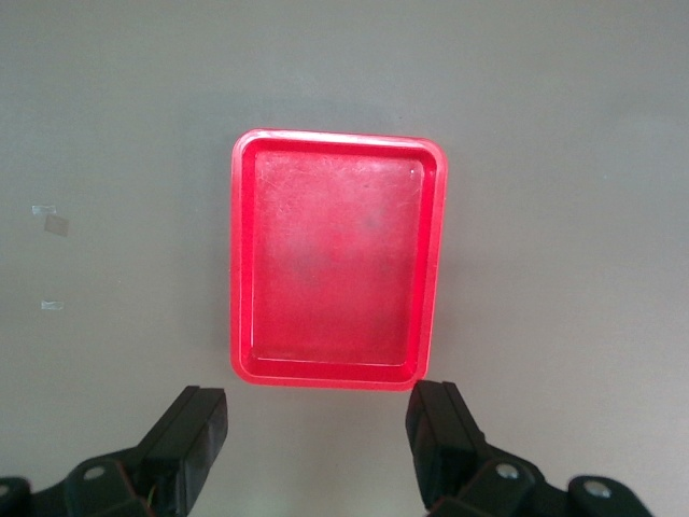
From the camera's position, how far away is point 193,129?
53.0 centimetres

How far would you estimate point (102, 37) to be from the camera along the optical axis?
20.04 inches

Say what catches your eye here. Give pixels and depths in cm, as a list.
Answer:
- red tray (334, 259): 55.9 cm

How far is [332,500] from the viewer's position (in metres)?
0.629

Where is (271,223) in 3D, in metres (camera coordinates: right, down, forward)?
(-0.099, -0.048, 0.550)

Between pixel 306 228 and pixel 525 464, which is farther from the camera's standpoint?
pixel 306 228

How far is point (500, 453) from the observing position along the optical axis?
0.479ft

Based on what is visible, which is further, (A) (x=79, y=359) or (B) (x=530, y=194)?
(A) (x=79, y=359)

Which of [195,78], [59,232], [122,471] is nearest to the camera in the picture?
[122,471]

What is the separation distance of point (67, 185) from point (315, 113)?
33.9cm

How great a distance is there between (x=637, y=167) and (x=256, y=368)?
0.574 meters

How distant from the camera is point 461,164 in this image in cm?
54.0

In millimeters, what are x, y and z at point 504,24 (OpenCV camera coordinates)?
(194, -292, 510)

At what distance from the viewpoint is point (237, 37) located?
0.510 metres

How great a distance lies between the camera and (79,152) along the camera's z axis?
21.00 inches

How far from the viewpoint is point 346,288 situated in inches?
22.30

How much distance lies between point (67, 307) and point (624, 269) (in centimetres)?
77.1

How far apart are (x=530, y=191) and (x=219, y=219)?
16.24 inches
